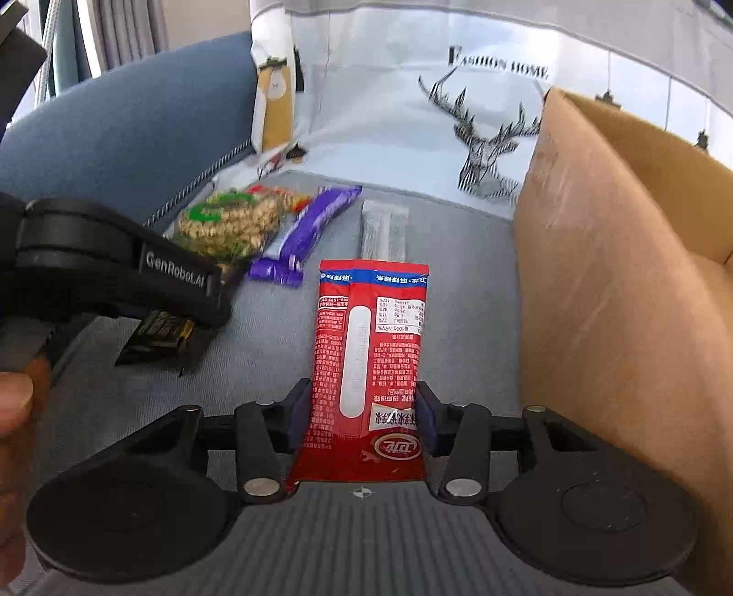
In this photo, does the purple bar at (x=307, y=229) lie less than 50 centimetres from the point the shot was taken from?
1. No
2. Yes
=> 2.
Which is the more faraway one, the red snack packet at (x=367, y=358) or the open cardboard box at (x=619, y=284)?
1. the open cardboard box
2. the red snack packet
=> 2.
How far back is the surface at (x=589, y=315) relative to the surface at (x=608, y=415), as seen by the camera?
1. 1.1 centimetres
2. 5.0 centimetres
3. 3.0 centimetres
4. 1.8 centimetres
=> 3.
Along the viewing direction, how far away is the black packet at (x=161, y=335)?
1. 26.4 centimetres
2. 62.9 centimetres
3. 17.1 centimetres
4. 40.8 centimetres
=> 3.
Distance of the surface at (x=167, y=500) from the lens?
1. 4.7 centimetres
2. 8.7 centimetres
=> 1.
